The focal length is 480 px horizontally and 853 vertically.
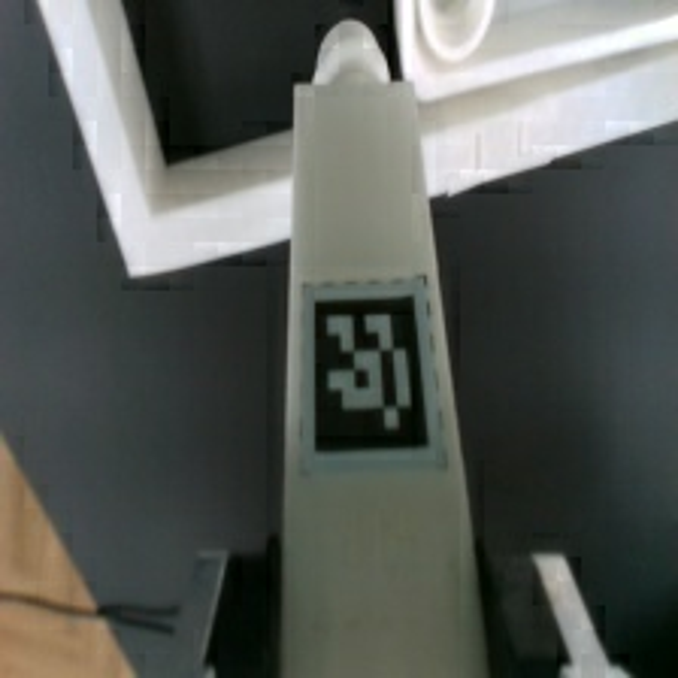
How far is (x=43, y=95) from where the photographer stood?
0.828 ft

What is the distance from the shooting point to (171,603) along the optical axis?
1.409 ft

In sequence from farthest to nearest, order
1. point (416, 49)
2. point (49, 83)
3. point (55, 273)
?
point (55, 273) > point (49, 83) > point (416, 49)

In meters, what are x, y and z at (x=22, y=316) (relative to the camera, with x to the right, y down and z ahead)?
(-0.205, -0.006, 0.307)

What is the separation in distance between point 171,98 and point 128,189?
0.04 meters

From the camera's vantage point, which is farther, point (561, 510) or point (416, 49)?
point (561, 510)

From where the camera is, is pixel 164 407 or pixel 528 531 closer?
pixel 164 407

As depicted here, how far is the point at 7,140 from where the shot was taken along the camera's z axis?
0.857 ft

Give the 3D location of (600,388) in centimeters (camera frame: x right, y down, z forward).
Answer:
(18.3, 2.2, 34.1)

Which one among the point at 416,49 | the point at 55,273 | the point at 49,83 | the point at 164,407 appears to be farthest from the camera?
the point at 164,407

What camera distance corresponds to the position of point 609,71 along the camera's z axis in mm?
226

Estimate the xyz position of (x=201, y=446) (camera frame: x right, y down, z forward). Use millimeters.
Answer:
(-106, 47, 355)

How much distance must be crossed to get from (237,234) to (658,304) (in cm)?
27.0

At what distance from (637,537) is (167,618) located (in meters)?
0.41

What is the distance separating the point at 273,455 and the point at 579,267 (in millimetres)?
222

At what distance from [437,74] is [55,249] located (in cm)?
22.9

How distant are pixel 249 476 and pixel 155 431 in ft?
0.23

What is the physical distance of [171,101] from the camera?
255 mm

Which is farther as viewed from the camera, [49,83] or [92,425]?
[92,425]

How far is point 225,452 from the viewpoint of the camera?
358 mm

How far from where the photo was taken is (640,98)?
230 millimetres

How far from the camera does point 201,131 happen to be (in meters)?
0.26

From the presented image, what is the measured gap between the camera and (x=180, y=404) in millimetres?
339
